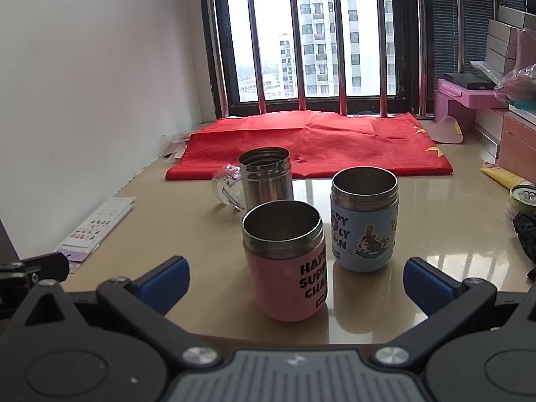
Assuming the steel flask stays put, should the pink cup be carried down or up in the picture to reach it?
Up.
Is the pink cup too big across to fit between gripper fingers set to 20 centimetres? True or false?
False.
